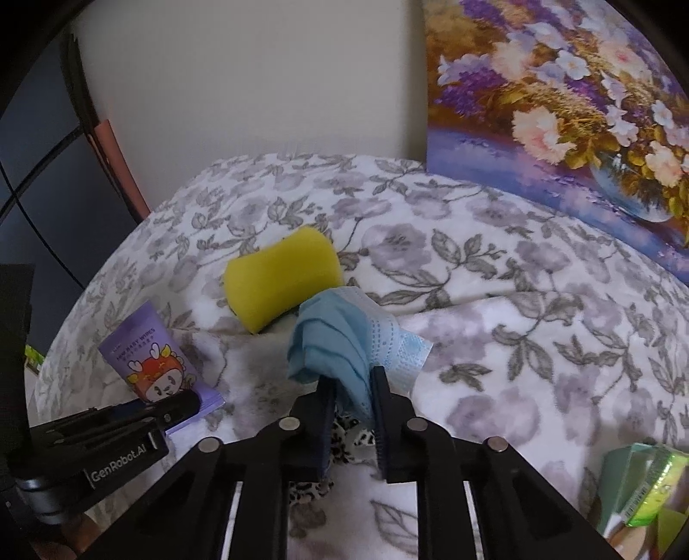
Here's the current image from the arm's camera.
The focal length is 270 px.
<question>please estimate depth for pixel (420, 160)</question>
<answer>383 mm</answer>
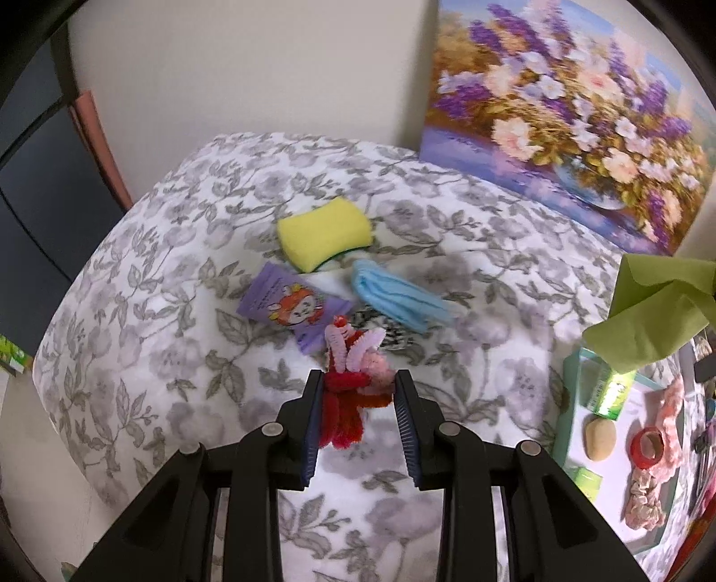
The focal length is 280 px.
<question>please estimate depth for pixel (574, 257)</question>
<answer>318 mm</answer>
